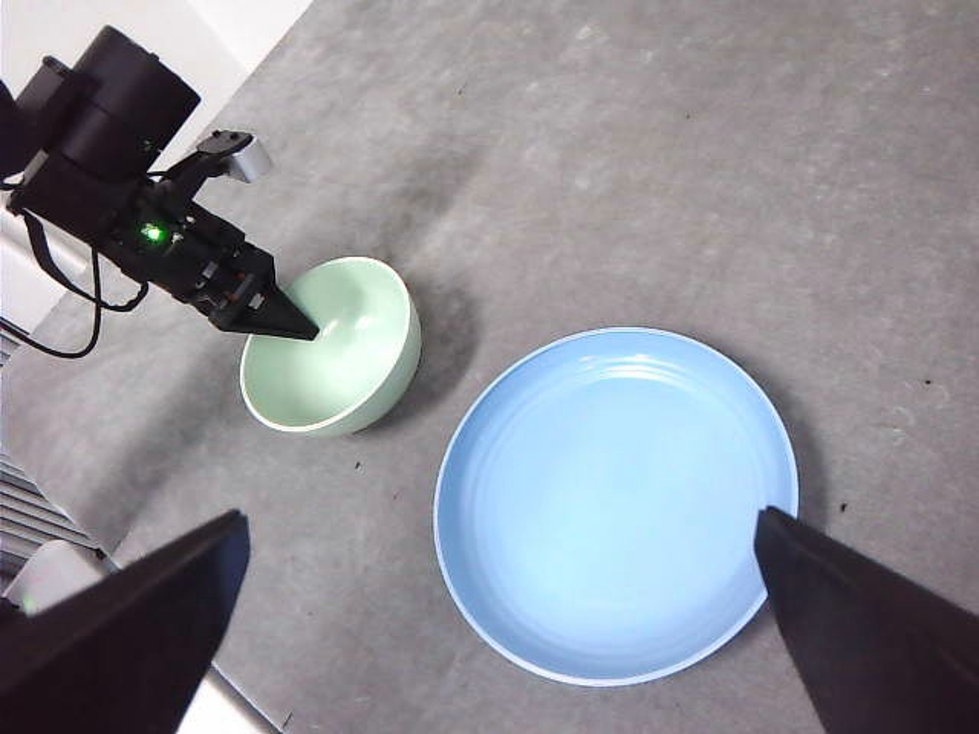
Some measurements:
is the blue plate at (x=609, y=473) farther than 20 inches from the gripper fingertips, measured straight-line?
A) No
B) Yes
A)
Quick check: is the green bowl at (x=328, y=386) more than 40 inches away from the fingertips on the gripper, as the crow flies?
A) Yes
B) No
B)
